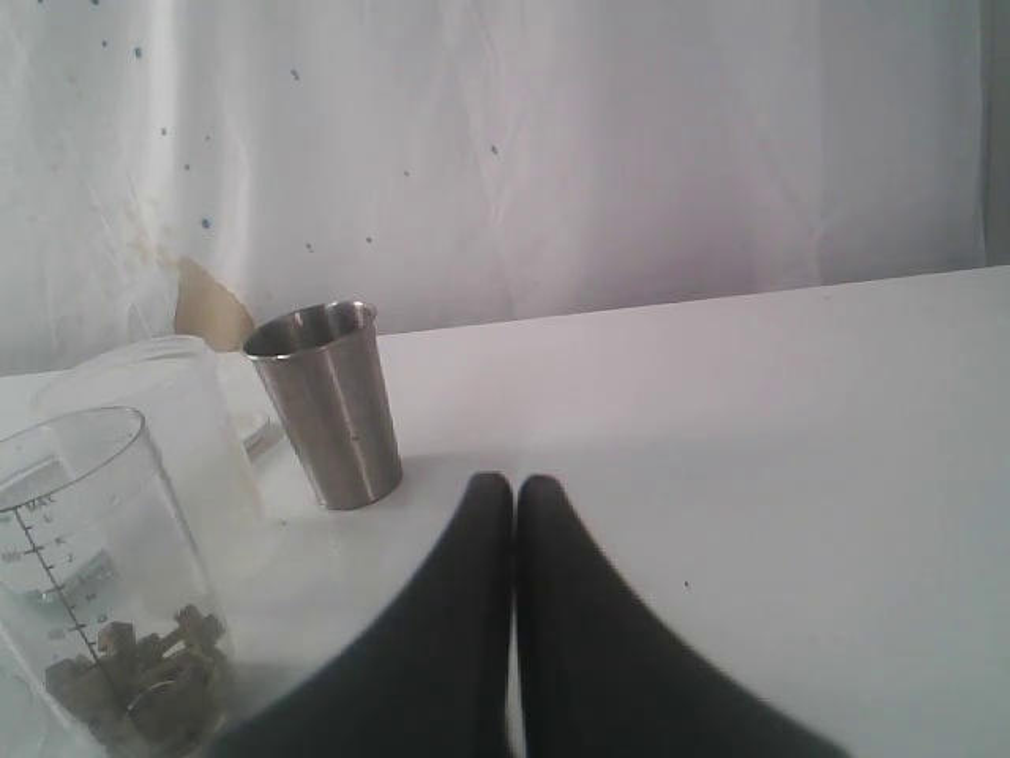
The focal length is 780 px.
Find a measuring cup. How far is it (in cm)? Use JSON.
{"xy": [163, 378], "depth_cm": 43.9}
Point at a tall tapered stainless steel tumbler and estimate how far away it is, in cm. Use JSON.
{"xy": [313, 356], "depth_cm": 46.4}
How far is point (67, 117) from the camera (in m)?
0.85
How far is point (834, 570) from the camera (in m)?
0.38
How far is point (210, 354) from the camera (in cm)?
47.7
